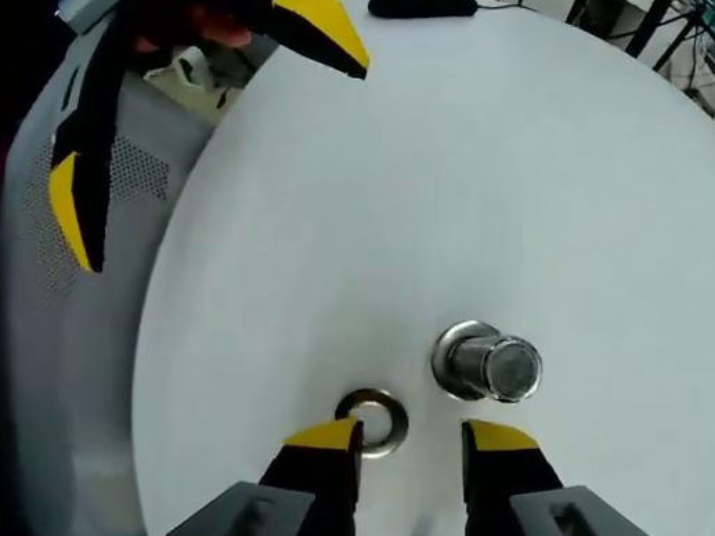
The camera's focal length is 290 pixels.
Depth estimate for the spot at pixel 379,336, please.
Close to 13.8 centimeters.
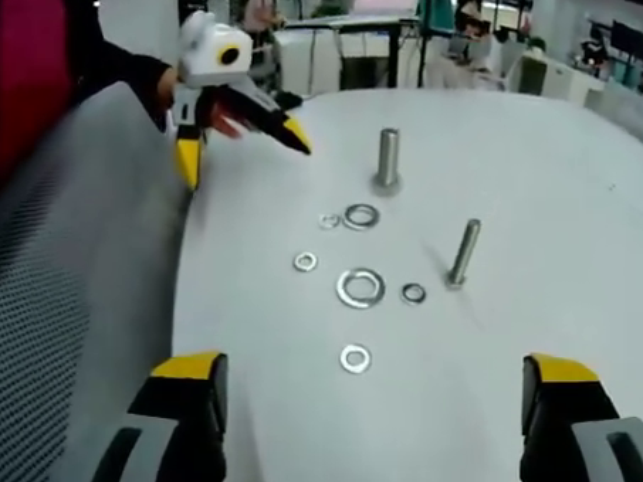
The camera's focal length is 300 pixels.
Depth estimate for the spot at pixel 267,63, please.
Close to 248.7 centimeters.
